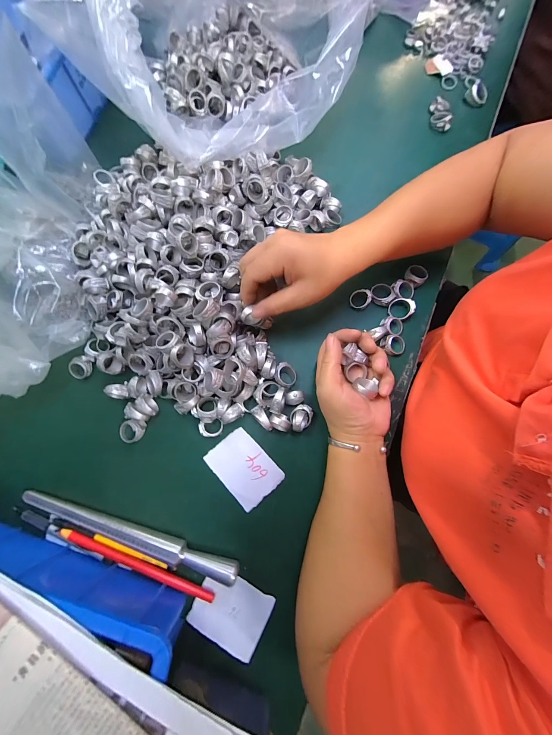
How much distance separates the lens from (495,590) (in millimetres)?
148

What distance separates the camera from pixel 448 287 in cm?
46.6

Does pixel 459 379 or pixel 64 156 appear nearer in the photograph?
pixel 459 379

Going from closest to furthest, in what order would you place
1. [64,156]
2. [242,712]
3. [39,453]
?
[242,712] → [39,453] → [64,156]

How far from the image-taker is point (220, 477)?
0.304 m

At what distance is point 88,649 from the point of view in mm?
195

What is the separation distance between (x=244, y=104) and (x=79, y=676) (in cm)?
59.1

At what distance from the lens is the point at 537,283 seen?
20.5cm

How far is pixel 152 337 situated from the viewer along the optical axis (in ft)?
1.041

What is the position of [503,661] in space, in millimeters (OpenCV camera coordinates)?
(110, 142, 133)

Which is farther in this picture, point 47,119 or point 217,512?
point 47,119

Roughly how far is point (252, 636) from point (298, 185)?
0.513m

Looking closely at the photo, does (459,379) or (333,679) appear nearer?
(333,679)

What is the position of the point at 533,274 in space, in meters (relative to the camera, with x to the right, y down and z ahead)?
(0.197, -0.071, 0.211)

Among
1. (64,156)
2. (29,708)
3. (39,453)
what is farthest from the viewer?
(64,156)

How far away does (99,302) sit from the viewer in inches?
12.57

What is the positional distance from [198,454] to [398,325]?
0.918 ft

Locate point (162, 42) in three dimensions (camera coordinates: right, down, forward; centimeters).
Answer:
(-17.1, -49.1, 41.6)

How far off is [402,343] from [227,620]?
0.348 m

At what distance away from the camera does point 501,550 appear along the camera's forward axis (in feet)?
0.518

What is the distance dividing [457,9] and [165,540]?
0.852 m

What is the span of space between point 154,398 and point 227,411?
92mm

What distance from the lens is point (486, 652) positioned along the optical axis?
0.141 meters
